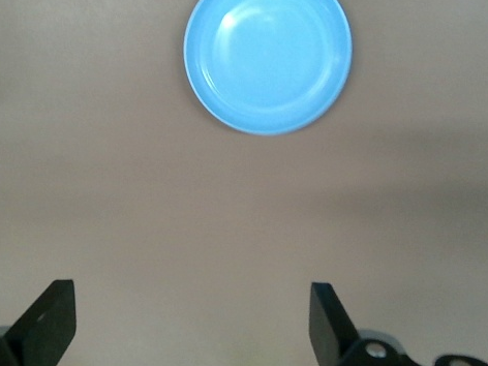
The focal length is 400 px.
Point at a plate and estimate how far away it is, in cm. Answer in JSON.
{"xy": [267, 42], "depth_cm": 49.5}
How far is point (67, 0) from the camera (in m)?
0.515
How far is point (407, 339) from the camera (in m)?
0.577
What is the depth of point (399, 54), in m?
0.489
